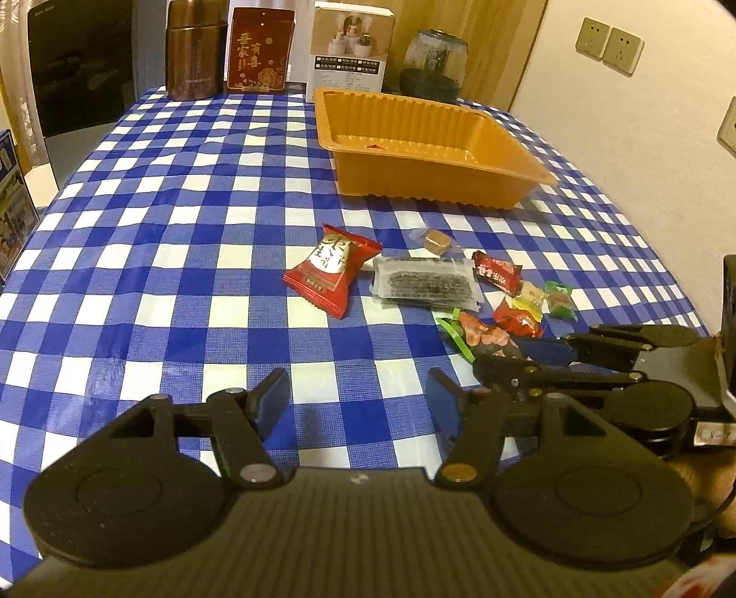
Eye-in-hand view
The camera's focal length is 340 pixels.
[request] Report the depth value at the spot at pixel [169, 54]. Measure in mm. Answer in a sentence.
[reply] The camera depth at the spot at pixel [169, 54] is 421 millimetres.
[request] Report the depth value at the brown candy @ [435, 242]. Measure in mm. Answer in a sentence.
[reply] The camera depth at the brown candy @ [435, 242] is 308 millimetres.
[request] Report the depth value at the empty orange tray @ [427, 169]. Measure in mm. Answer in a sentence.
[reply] The camera depth at the empty orange tray @ [427, 169] is 327 millimetres.
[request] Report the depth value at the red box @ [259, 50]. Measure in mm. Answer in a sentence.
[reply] The camera depth at the red box @ [259, 50] is 474 millimetres.
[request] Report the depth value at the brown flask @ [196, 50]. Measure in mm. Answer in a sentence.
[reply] The camera depth at the brown flask @ [196, 50] is 426 millimetres.
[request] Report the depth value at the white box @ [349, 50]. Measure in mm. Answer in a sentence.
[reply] The camera depth at the white box @ [349, 50] is 479 millimetres.
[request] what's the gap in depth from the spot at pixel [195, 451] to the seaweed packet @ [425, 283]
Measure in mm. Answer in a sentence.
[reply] Seen from the camera, the seaweed packet @ [425, 283] lies further off than the spot at pixel [195, 451] by about 98 millimetres.
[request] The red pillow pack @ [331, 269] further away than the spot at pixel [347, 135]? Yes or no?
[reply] No.
